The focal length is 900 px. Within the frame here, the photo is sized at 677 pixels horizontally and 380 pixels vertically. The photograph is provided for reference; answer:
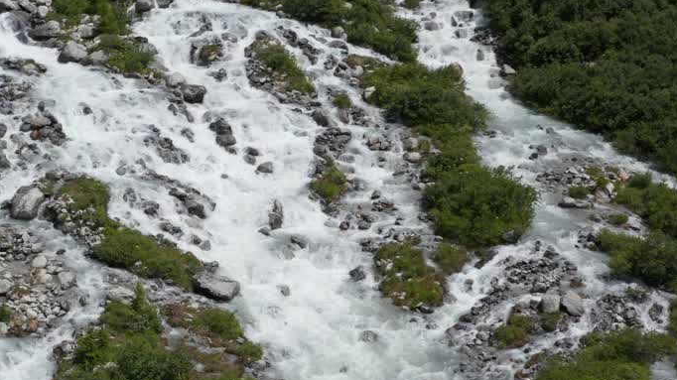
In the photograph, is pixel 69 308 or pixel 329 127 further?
pixel 329 127

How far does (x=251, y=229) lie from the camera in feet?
91.2

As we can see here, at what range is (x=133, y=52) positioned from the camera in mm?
33793

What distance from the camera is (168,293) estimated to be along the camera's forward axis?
79.1 feet

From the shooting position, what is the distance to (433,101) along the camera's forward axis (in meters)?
34.1

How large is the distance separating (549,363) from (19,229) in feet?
48.5

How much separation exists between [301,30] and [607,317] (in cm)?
1924

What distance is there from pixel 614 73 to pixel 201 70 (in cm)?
1649

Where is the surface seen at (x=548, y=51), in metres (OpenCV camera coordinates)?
(8.92, -5.94, 39.91)

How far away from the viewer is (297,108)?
111 ft

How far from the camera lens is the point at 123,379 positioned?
66.8 ft

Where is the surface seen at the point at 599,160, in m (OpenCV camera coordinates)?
(9.32, -1.06, 33.65)

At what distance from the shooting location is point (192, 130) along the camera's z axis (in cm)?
3107

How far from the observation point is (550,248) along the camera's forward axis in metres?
27.2

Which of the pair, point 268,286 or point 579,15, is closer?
point 268,286

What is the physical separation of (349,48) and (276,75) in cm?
510

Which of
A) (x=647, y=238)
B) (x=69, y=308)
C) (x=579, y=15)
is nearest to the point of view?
(x=69, y=308)

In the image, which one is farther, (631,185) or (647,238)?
(631,185)

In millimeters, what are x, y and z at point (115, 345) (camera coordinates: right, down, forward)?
(-5362, 3754, 21266)

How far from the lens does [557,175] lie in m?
32.1

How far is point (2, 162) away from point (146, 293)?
24.2 ft

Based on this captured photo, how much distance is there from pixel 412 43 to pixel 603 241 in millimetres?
15913

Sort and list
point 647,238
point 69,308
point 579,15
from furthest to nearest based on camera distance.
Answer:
point 579,15 → point 647,238 → point 69,308
